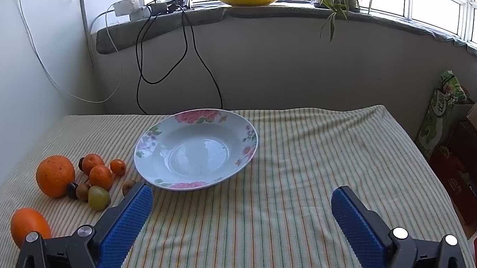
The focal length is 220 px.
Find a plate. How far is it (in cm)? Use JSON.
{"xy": [196, 149], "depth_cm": 32.7}
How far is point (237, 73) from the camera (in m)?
0.580
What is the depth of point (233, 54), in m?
0.552
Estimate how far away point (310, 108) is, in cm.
40.0
